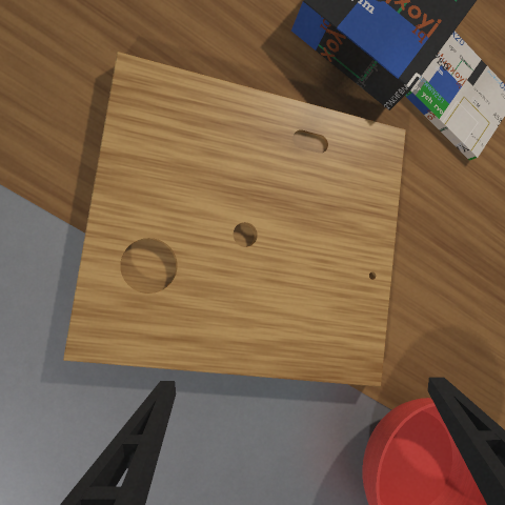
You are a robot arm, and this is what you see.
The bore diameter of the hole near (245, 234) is 0.6 inches.
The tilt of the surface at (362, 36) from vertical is 82°.
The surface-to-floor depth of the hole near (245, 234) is 0.3 inches.
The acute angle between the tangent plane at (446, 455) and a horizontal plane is 1°.
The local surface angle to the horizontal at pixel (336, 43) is 90°.
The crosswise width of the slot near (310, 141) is 0.5 inches.
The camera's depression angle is 73°.
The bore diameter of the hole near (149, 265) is 1.2 inches.
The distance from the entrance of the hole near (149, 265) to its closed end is 0.3 inches.
